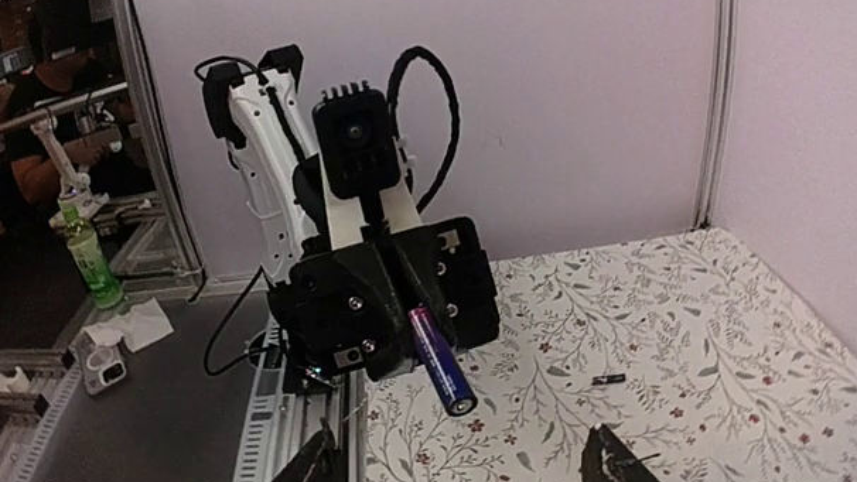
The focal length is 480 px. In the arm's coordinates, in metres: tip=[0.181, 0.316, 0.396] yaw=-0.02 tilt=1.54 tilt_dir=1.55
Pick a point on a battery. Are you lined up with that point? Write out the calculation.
Battery: pixel (441, 365)
Spot straight below the gripper: below the image
Gap right in the image ~ -0.008 m
Gap up in the image ~ 0.047 m
Image right, in the arm's axes = (cos(yaw), sin(yaw)) = (cos(-0.02), sin(-0.02)) = (1.000, -0.020)
Image up, in the arm's axes = (-sin(yaw), cos(yaw)) = (0.020, 1.000)
Move = gap right * image right + gap up * image up = -0.008 * (1.000, -0.020) + 0.047 * (0.020, 1.000) = (-0.007, 0.047) m
New position = tip + move = (0.181, 0.316) + (-0.007, 0.047) = (0.174, 0.363) m
Distance to move = sqrt((-0.007)**2 + 0.047**2) = 0.048 m
Lined up (within 0.02 m)? 0.048 >= 0.02, so no
